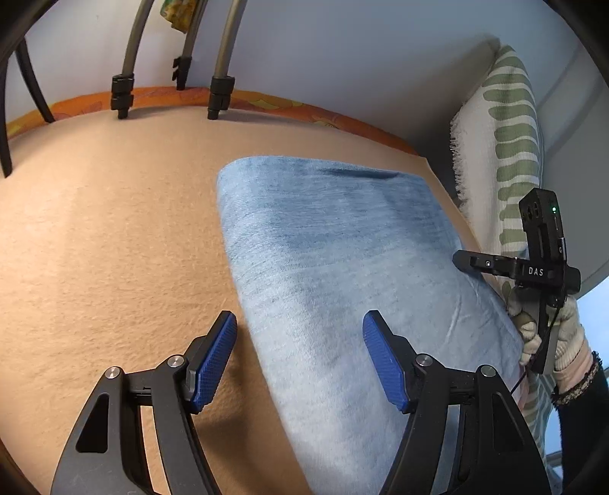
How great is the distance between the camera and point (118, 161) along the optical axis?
6.20 inches

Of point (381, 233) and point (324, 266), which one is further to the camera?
point (381, 233)

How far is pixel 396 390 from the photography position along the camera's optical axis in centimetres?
6.4

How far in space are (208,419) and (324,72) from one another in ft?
1.564

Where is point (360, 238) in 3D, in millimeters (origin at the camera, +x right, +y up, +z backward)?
(41, 10, -154)

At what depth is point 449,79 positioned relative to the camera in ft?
1.149

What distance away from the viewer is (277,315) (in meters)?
0.111

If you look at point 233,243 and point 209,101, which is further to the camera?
point 209,101

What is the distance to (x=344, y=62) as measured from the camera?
0.309 m

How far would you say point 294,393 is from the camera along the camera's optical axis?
96 millimetres

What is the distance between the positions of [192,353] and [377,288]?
0.108m

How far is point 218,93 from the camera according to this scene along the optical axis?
0.712 feet

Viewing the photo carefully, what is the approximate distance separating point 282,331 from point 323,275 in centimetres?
3.8

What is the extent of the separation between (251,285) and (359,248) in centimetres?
7.3

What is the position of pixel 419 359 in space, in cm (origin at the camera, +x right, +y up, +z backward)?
(4.3, -3.8, -6.9)

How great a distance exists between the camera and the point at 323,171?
17.6cm

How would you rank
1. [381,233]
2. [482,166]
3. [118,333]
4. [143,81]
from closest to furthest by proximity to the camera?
[118,333] → [381,233] → [143,81] → [482,166]

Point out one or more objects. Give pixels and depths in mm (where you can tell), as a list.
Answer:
- blanket [95, 248]
- pants [343, 274]: 132 mm
